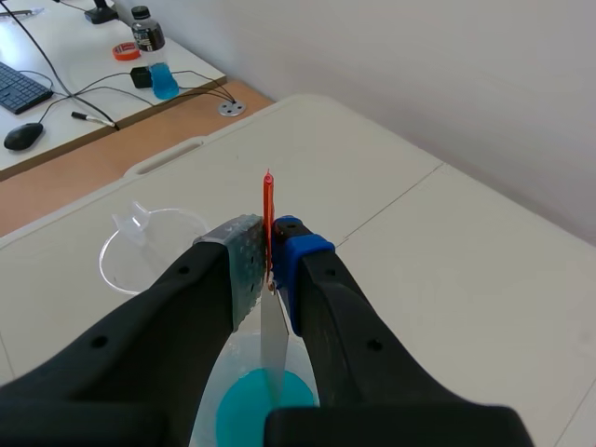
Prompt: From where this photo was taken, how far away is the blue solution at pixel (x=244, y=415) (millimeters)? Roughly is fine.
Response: 285

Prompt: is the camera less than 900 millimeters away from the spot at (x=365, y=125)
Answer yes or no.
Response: yes

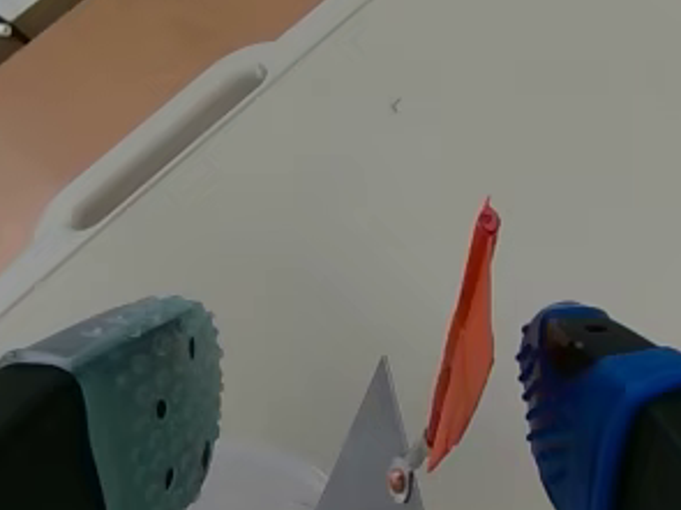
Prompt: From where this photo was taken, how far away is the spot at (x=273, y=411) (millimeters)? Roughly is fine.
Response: 305

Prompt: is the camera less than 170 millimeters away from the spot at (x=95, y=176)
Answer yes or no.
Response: no

